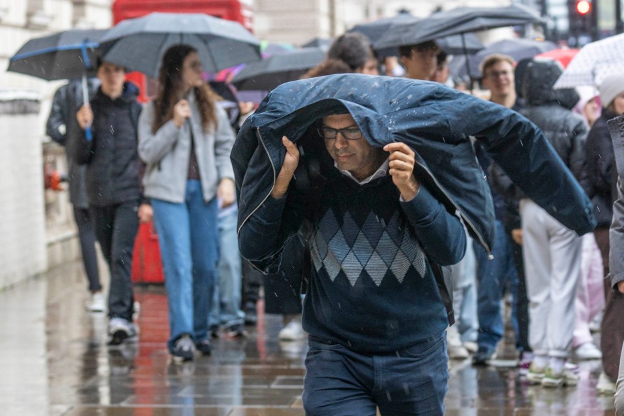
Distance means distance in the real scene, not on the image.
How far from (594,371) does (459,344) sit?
1.17 metres

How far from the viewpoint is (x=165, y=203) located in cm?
1520

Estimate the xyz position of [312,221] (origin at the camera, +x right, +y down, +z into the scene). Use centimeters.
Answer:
(0, 5, 794)

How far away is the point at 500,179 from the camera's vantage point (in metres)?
14.0

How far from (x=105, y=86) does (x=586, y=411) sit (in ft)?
20.1

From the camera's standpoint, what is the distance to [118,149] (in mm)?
17234

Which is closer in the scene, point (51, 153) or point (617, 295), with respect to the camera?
point (617, 295)

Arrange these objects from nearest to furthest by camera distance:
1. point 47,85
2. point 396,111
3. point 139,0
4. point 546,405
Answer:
point 396,111
point 546,405
point 139,0
point 47,85

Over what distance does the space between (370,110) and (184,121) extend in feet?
26.6

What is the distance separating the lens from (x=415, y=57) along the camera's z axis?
15.1 meters

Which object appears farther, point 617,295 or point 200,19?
point 200,19

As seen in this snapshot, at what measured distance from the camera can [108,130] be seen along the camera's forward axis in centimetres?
1719

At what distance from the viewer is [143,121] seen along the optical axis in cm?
1552

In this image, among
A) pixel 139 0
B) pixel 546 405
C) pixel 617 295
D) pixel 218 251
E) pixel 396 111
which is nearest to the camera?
pixel 396 111

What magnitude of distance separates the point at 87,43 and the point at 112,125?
116 cm

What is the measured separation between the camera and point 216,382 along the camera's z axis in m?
14.1

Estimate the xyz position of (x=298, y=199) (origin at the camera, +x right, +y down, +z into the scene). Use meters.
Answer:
(-0.04, -0.03, 7.80)

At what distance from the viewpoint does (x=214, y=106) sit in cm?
1568

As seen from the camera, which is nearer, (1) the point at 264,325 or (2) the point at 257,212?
(2) the point at 257,212

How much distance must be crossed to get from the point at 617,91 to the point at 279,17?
1656 inches

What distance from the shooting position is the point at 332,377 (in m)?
7.61

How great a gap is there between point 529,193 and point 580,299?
26.6ft

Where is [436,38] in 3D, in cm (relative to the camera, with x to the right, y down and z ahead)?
(83, -113, 1555)
